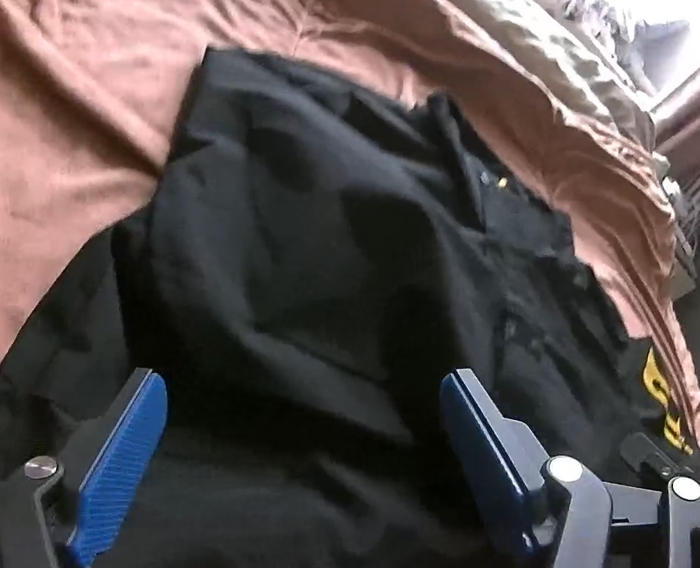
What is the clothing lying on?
A rumpled pinkish-orange cloth
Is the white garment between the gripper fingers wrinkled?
The garment is wrinkled, but it's black rather than white.
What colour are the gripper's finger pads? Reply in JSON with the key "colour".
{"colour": "blue"}
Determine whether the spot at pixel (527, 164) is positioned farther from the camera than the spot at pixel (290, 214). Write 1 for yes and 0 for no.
1
